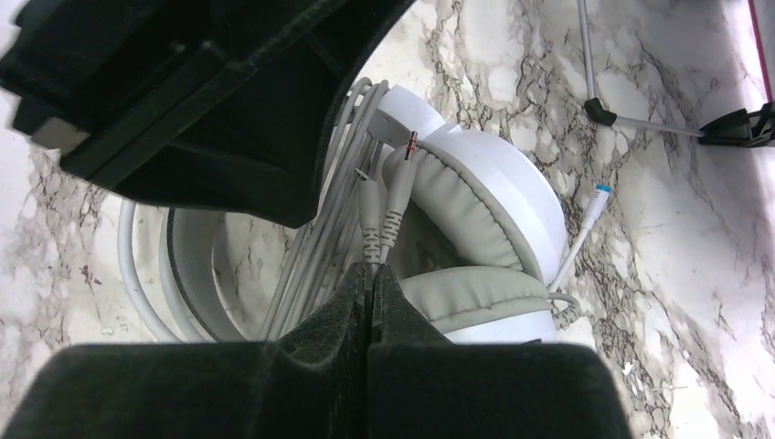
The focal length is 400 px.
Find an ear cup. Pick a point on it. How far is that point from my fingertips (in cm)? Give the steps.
Where the fingertips would meet: pixel (375, 272), depth: about 14.9 cm
Ear cup: pixel (463, 296), depth: about 15.1 cm
Forward = object depth - fingertip depth = 15.1 - 14.9 = 0.2 cm
Right of the fingertips: about 3.3 cm
Down from the fingertips: about 1.0 cm
Distance = sqrt(forward^2 + right^2 + down^2) = sqrt(0.2^2 + 3.3^2 + 1.0^2) = 3.5 cm
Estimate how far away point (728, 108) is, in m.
0.331
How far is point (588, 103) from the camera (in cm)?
30.0
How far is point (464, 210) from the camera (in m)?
0.162
